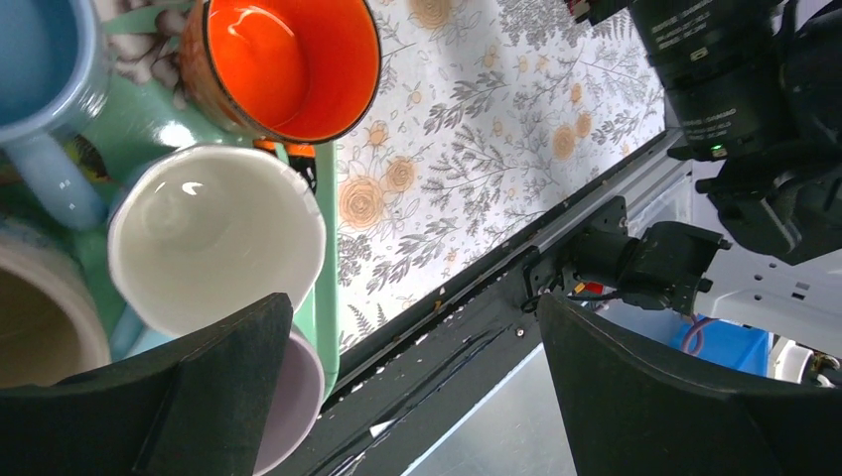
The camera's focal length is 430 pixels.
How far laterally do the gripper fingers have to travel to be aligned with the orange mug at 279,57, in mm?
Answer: left 89 mm
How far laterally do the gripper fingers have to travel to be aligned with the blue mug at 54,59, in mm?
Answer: left 178 mm
